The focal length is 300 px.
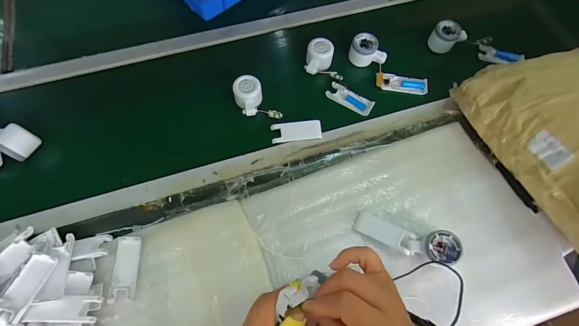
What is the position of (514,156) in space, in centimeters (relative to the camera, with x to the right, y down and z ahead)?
(40.5, -1.1, 53.5)

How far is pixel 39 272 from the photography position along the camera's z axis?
0.466 m

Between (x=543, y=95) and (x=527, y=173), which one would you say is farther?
(x=527, y=173)

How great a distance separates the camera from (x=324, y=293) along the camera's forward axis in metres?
0.256

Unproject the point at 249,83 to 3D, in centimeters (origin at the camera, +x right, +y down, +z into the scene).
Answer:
(-8.4, -16.6, 61.6)

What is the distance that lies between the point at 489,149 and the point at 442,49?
259mm

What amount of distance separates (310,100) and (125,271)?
0.500 m

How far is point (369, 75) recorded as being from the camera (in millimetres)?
693

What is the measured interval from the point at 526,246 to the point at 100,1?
1081mm

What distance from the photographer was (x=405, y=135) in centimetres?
62.1

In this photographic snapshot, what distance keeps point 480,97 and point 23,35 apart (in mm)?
990

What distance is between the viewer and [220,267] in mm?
514

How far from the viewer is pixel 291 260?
1.730ft

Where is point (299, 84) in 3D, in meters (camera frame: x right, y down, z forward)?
(0.024, -0.186, 0.702)

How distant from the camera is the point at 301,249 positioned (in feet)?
1.760

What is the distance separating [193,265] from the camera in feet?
1.680

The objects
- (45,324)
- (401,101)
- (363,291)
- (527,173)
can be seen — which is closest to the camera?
(363,291)

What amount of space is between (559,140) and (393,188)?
0.264 m

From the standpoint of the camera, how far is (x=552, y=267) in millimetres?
528

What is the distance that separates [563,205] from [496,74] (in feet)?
0.806

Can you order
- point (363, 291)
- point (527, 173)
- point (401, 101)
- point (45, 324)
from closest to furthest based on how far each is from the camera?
point (363, 291), point (45, 324), point (527, 173), point (401, 101)

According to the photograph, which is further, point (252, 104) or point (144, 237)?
point (252, 104)
